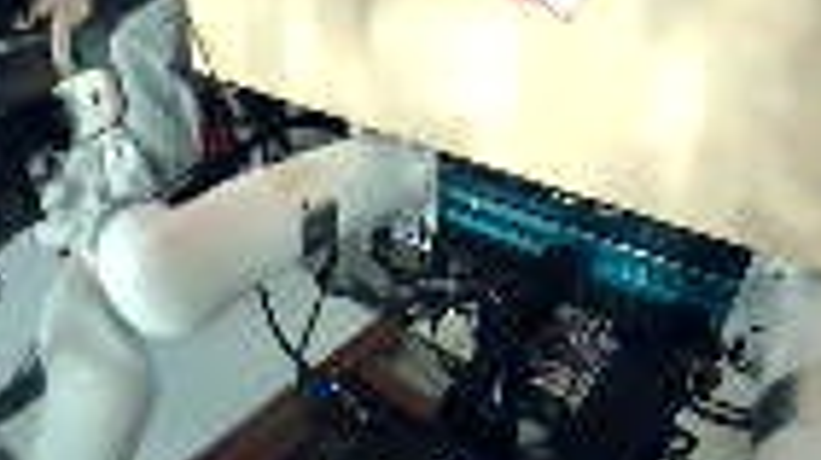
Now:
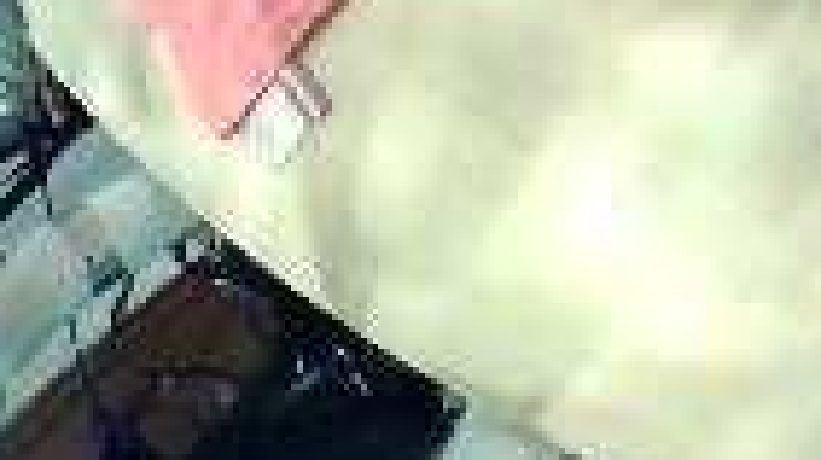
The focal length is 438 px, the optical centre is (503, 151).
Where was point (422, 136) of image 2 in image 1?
out of view
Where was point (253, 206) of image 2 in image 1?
[525, 91]
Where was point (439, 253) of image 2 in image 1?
[761, 30]
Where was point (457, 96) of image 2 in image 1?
out of view
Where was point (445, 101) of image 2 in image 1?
out of view
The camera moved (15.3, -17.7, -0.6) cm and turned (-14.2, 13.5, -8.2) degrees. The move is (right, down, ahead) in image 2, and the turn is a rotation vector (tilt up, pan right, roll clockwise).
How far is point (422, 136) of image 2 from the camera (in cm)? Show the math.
Match in image 1: out of view, so can't triangulate
Depth ≈ 22.1 cm
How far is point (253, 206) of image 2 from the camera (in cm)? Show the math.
Match in image 1: (525, 91)
Lens distortion: too large to triangulate
Depth ≈ 32.3 cm
